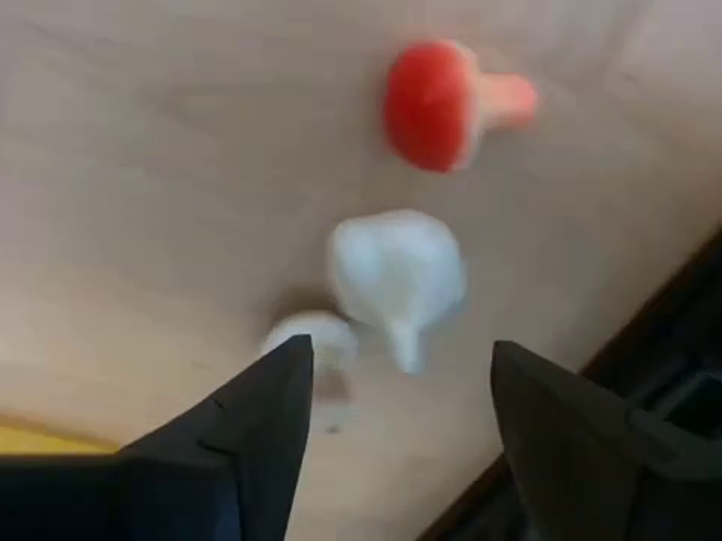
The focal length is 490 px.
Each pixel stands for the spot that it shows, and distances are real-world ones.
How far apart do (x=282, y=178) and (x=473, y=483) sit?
0.16 meters

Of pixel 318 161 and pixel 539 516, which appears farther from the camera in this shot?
pixel 318 161

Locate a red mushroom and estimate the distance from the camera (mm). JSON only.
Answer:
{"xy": [442, 102], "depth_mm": 98}

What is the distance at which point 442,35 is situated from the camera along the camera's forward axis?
0.11 m

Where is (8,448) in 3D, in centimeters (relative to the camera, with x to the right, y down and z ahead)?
(-11.1, 5.6, 15.2)

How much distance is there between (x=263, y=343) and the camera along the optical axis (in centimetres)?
15.5

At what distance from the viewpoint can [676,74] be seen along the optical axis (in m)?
0.12

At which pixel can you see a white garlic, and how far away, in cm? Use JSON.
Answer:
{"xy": [396, 278], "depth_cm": 11.8}

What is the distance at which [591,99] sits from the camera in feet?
0.40

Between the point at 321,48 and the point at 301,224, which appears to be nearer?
the point at 321,48

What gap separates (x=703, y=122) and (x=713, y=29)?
23 millimetres

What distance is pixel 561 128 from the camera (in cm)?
12.6

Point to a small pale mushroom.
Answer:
(315,344)

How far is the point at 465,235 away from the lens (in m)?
0.14

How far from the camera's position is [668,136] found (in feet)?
0.43

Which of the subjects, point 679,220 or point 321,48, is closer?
point 321,48

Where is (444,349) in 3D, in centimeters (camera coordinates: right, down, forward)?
(2.8, 2.7, 16.4)

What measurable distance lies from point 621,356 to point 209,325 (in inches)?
5.37

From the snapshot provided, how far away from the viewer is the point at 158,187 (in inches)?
4.87

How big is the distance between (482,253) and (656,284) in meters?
0.06
